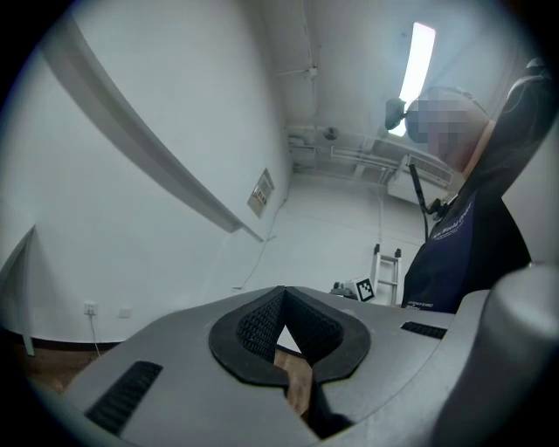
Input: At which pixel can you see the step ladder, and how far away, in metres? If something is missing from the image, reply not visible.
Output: (389, 266), 1.75 metres
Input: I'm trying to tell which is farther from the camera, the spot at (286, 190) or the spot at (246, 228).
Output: spot at (286, 190)
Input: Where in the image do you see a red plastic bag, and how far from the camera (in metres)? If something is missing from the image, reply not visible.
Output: not visible
